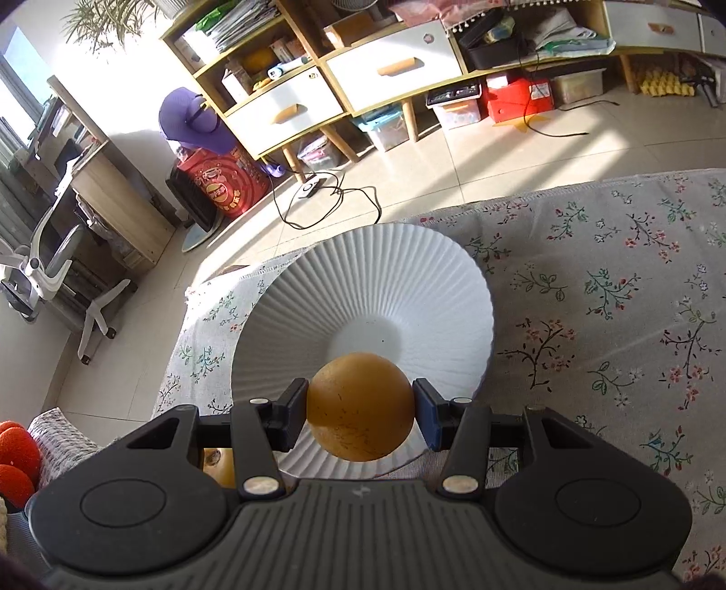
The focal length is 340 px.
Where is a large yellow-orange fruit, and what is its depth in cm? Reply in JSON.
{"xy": [361, 410], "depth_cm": 12.1}
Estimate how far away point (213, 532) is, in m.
0.041
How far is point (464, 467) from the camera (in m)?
0.062
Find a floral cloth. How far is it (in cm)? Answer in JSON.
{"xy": [606, 279], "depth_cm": 20.0}
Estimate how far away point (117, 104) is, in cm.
104.4
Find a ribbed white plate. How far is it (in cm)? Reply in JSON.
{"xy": [399, 292], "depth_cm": 26.5}
